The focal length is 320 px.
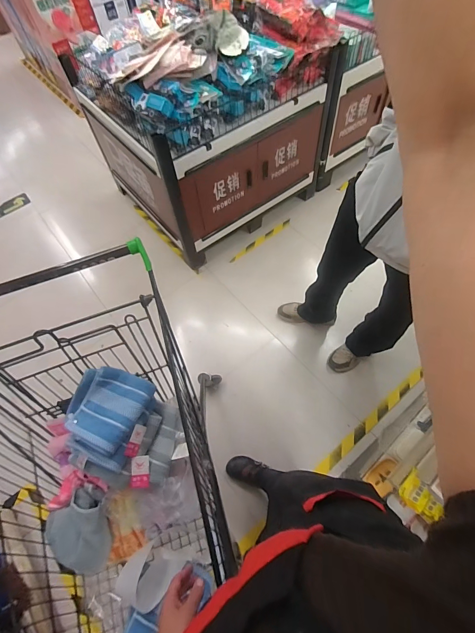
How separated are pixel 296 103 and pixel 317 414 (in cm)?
142.8

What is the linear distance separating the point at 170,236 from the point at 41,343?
1219mm

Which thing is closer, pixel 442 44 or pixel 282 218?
pixel 442 44

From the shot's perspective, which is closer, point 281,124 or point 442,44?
point 442,44

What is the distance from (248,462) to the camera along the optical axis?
1.282 metres

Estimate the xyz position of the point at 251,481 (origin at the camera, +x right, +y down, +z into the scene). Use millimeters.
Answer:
(53, 651, 1258)

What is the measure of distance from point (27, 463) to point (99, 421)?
253 mm

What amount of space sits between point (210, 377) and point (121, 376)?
0.668m

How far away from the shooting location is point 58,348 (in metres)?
0.754

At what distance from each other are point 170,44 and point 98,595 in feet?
5.764

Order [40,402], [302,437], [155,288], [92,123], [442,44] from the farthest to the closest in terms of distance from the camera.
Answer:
1. [92,123]
2. [302,437]
3. [40,402]
4. [155,288]
5. [442,44]

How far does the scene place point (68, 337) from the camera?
730mm

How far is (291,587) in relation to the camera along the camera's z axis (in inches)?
8.45

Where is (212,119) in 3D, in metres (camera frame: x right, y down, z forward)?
(-0.103, -0.807, 1.308)

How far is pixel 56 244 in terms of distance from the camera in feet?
7.188

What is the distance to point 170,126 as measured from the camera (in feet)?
4.037

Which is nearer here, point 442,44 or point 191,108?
point 442,44

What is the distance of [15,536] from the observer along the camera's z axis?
1.143 meters

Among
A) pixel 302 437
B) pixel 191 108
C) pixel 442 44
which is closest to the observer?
pixel 442 44

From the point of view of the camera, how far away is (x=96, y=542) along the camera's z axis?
2.363 feet

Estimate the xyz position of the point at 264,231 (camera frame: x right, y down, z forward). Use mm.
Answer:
(164, -517, 1951)

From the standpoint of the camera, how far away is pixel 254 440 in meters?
1.396

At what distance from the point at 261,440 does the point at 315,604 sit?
125.7 cm
